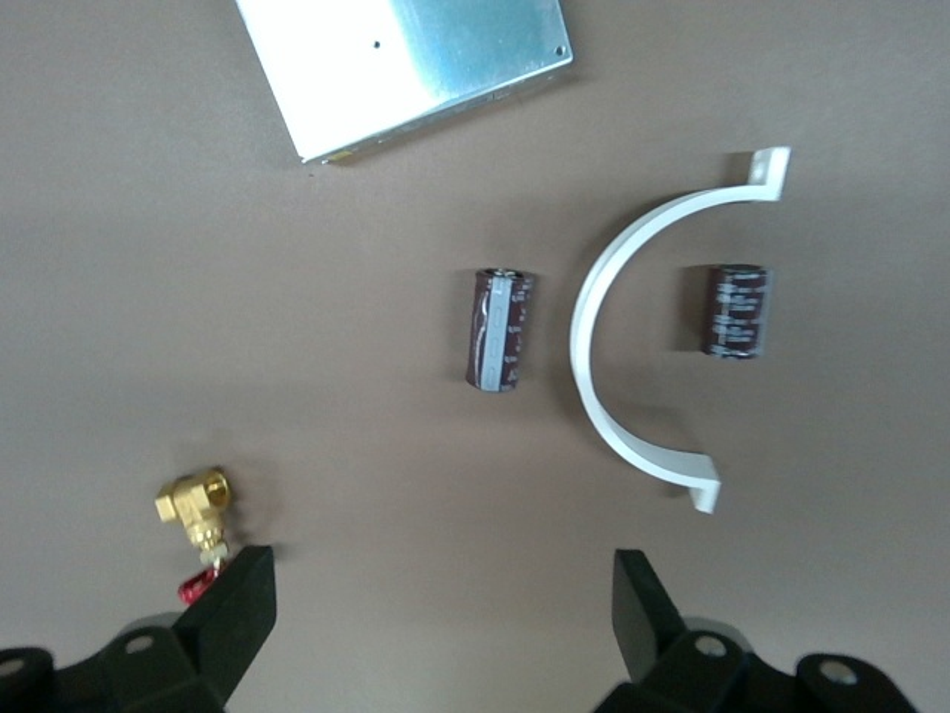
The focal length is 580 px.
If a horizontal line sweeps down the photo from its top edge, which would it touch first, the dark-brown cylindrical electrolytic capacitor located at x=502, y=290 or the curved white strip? The dark-brown cylindrical electrolytic capacitor
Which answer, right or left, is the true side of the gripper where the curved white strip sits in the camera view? Right
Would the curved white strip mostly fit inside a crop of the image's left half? No
